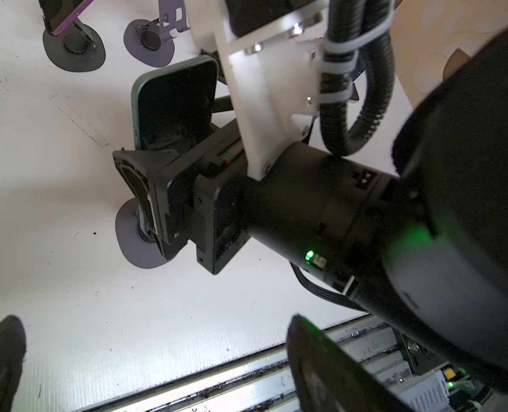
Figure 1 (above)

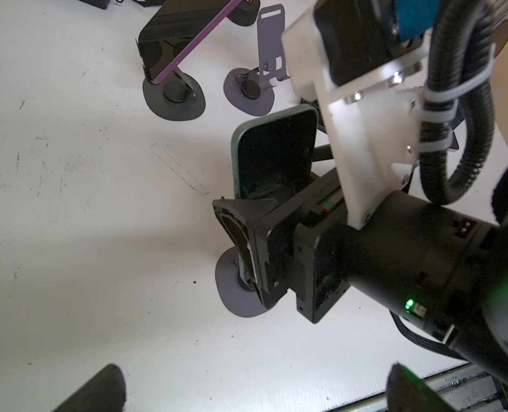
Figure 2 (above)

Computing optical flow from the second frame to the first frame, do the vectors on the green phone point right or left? left
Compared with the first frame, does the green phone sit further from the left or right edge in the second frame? left
